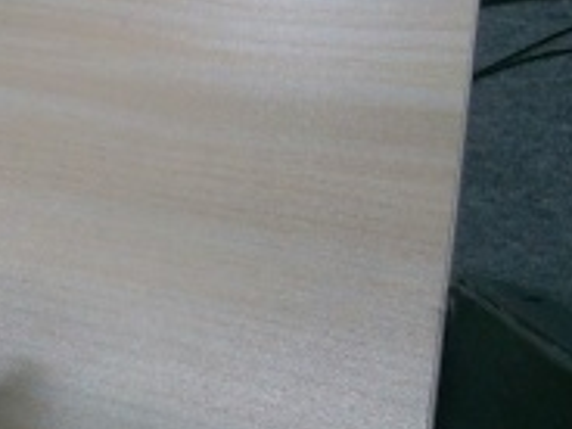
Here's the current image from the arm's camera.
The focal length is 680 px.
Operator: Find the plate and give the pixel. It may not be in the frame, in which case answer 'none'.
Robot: none
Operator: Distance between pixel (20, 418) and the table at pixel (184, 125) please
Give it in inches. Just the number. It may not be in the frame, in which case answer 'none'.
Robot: 2.4
